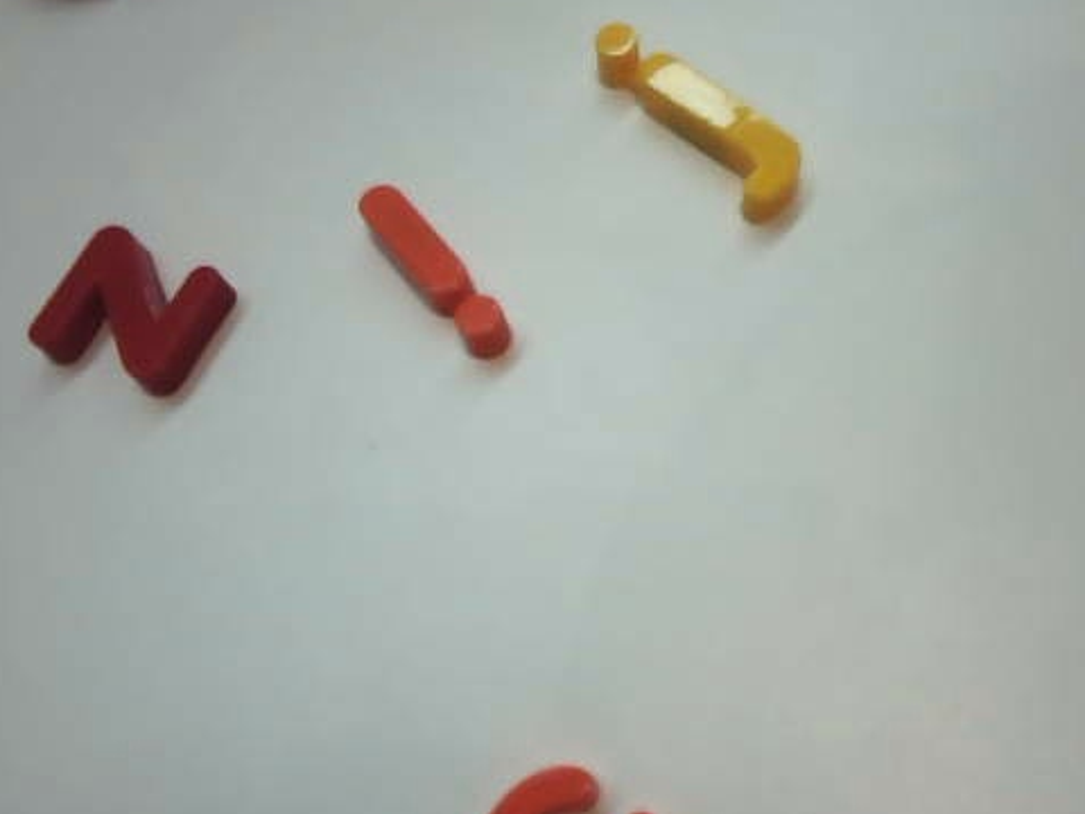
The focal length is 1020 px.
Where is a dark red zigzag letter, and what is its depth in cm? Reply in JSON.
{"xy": [111, 283], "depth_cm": 15.1}
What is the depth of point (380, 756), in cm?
13.1
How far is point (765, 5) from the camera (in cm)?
17.2
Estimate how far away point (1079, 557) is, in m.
0.136
